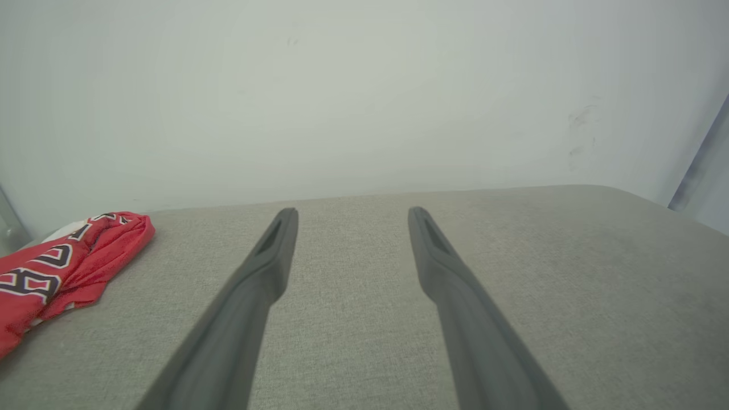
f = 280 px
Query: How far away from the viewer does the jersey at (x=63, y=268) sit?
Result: 25.5 centimetres
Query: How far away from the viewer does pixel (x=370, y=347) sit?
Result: 22.6 centimetres
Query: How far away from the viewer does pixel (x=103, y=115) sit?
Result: 52.8 centimetres
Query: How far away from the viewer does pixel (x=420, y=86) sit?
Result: 61.2 centimetres
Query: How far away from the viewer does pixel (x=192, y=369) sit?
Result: 5.3 centimetres
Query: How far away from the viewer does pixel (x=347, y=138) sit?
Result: 63.3 centimetres
